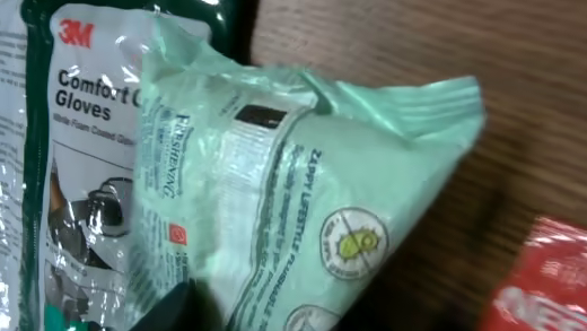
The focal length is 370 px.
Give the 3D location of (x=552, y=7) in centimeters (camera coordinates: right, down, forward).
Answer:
(5.2, -3.2, 7.8)

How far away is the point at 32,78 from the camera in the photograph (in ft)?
0.434

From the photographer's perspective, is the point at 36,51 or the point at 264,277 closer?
the point at 264,277

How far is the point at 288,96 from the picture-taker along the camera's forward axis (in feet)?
0.270

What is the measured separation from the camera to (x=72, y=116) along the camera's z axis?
4.73 inches

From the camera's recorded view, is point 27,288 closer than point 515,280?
No

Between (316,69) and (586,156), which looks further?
(316,69)

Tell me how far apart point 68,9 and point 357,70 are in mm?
102

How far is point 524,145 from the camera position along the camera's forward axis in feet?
0.266

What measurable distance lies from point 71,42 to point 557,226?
144 mm

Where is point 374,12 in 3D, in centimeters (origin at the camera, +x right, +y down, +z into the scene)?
(2.0, -3.8, 9.2)

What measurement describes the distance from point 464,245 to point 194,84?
0.243 feet

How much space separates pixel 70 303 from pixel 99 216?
0.043m

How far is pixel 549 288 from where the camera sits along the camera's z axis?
0.074 m

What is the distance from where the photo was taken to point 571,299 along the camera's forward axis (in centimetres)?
7.2

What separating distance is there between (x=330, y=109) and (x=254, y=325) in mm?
48

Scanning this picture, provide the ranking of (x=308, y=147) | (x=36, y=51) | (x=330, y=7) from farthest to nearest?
(x=36, y=51) > (x=330, y=7) > (x=308, y=147)

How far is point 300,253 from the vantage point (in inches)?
2.76

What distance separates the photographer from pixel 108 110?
0.112 metres

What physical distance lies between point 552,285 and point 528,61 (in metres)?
0.045

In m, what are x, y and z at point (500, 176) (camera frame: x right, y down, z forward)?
(0.045, 0.002, 0.083)

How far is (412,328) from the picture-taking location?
0.311 feet

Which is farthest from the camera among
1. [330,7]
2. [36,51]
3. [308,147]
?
[36,51]
